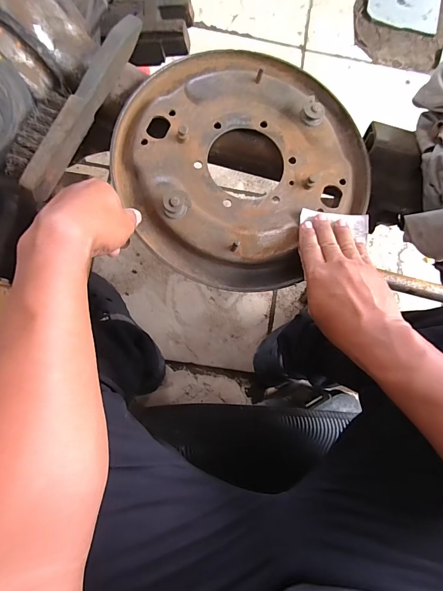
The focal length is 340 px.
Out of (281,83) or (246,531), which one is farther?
(281,83)

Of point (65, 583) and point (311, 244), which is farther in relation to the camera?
point (311, 244)

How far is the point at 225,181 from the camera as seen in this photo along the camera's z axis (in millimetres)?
775

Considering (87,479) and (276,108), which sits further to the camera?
(276,108)

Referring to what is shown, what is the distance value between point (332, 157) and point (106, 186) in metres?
0.272

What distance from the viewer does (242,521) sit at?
308 mm

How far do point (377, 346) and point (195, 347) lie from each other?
472 millimetres

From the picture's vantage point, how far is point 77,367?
0.229m

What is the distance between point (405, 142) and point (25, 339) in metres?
0.462

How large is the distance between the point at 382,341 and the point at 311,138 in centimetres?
26.4

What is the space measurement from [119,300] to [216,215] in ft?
1.278

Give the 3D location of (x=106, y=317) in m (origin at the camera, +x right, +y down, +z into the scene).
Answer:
(-0.213, 0.040, 0.624)

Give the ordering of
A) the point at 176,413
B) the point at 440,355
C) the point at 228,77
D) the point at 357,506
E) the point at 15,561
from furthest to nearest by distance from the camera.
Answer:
the point at 176,413, the point at 228,77, the point at 357,506, the point at 440,355, the point at 15,561

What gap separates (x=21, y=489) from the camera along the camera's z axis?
0.601 feet

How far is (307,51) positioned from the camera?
83.6 centimetres

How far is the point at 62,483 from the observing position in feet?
0.651

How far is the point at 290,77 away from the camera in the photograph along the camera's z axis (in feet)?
1.433

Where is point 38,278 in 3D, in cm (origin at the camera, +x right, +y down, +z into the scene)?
(-12.4, -1.2, 23.1)

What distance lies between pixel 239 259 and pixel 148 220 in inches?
4.44

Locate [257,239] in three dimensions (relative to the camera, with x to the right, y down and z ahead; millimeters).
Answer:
(40, -63, 382)

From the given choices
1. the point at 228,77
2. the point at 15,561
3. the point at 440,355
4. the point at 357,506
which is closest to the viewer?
the point at 15,561

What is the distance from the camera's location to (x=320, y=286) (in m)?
0.325

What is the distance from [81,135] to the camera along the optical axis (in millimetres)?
387
